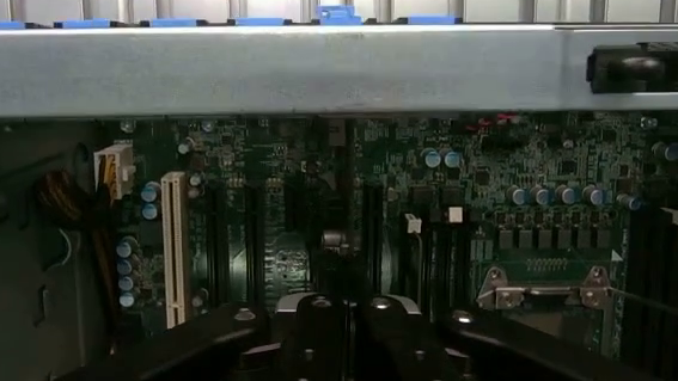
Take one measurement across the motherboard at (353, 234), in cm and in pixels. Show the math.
True size ≈ 27.2 cm
Endpoints: (117, 234), (628, 234)
Apparent size = 628 - 117 = 511 px
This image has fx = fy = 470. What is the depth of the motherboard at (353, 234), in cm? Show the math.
Depth = focal length × true size / apparent size = 470 × 27.2 / 511 = 25.0 cm
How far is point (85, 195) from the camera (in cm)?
19.4
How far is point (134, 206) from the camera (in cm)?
24.5
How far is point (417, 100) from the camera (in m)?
0.091
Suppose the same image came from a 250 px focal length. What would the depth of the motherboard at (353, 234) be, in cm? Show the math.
Depth = focal length × true size / apparent size = 250 × 27.2 / 511 = 13.3 cm
